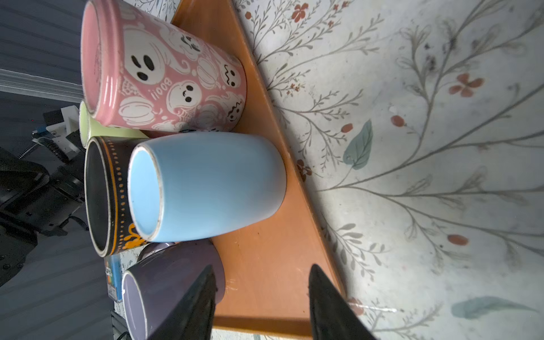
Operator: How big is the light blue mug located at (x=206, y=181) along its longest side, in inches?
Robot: 4.7
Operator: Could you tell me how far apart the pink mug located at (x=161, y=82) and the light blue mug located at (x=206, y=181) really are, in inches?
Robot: 3.1
